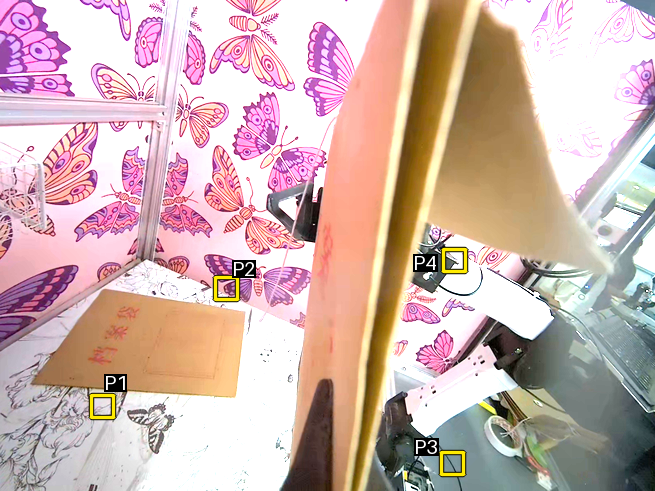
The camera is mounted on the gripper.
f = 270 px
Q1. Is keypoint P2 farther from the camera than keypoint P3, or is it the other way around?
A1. keypoint P2

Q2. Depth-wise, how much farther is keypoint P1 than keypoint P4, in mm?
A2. 118 millimeters

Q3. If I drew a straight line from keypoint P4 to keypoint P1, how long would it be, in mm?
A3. 635 millimeters

